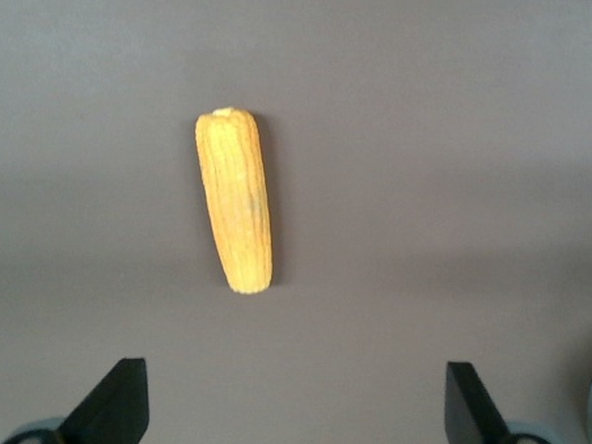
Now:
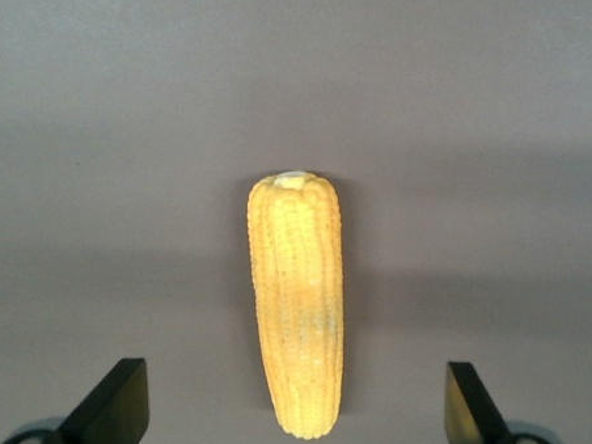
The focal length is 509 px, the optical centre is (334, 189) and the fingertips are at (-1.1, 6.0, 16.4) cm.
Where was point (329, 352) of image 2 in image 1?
[257, 228]
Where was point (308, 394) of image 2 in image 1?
[245, 258]
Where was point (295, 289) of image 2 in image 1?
[228, 182]
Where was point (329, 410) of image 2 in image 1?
[261, 271]
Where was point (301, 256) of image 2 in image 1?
[230, 158]
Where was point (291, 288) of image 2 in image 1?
[225, 181]
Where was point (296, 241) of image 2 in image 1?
[226, 148]
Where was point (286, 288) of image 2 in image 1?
[222, 181]
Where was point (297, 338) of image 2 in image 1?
[233, 216]
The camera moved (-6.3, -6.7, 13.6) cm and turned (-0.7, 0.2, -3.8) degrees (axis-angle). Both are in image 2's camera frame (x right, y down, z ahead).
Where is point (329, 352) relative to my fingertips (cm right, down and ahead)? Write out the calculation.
In image 1: (257, 228)
Lens distortion: small
Corrected for the turn = (257, 228) rotated by (0.7, -0.2, 3.8) degrees = (253, 217)
Parallax in y = 217 − 352 = -135 px
Pixels from centre = 217 − 189 = 28 px
Depth = (focal length × move down − pixels from centre × move ahead) / parallax = (509 × (-6.7) − 28 × 13.6) / (-135) = (-3410.3 − 380.8) / (-135) = -3791.1 / (-135) = 28.1 cm
Right of the camera = (x − centre x) × depth / focal length = (329 − 334) × 28.1 / 509 = -0.3 cm
Down from the camera = (y − centre y) × depth / focal length = (352 − 189) × 28.1 / 509 = 9.0 cm
Offset = (right, down, depth) − fingertips = (-0.3, 9.0, 28.1) − (-1.1, 6.0, 16.4) = (0.8, 3.0, 11.7) cm
Between the fingers? no
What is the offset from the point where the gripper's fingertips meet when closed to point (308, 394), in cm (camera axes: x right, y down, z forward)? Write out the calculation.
In image 1: (245, 258)
Lens distortion: small
Corrected for the turn = (245, 258) rotated by (0.7, -0.2, 3.8) degrees = (239, 246)
Parallax in y = 246 − 394 = -148 px
Pixels from centre = 246 − 189 = 57 px
Depth = (focal length × move down − pixels from centre × move ahead) / parallax = (509 × (-6.7) − 57 × 13.6) / (-148) = (-3410.3 − 775.2) / (-148) = -4185.5 / (-148) = 28.3 cm
Right of the camera ≈ -1.5 cm
Down from the camera ≈ 11.5 cm
Offset = (right, down, depth) − fingertips = (-1.5, 11.5, 28.3) − (-1.1, 6.0, 16.4) = (-0.4, 5.5, 11.9) cm
Between the fingers? no
